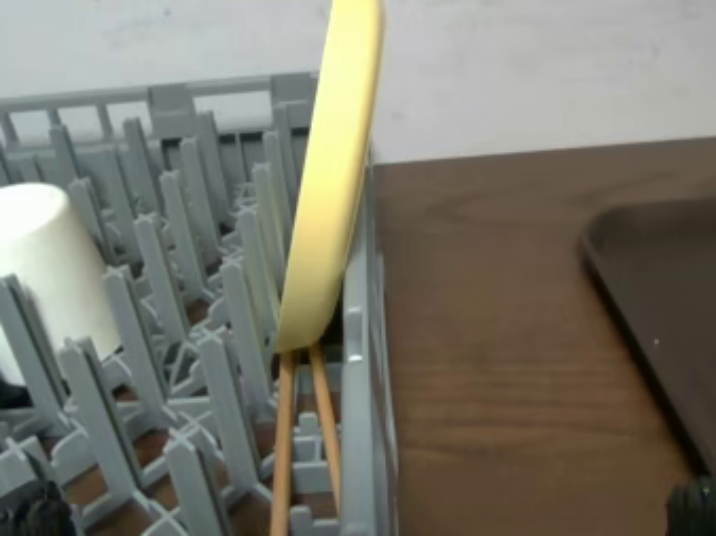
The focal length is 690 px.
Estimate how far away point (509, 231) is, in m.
0.494
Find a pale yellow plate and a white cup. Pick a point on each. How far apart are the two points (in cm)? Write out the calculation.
Pale yellow plate: at (346, 87), depth ≈ 25.0 cm
White cup: at (15, 231), depth ≈ 31.9 cm
Difference across the image ≈ 16.3 cm
Depth difference = 31.9 - 25.0 = 6.9 cm
Distance = √(difference across the image² + depth difference²) = √(16.3² + 6.9²) = 17.7 cm
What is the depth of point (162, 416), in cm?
33.7
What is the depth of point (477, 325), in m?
0.402
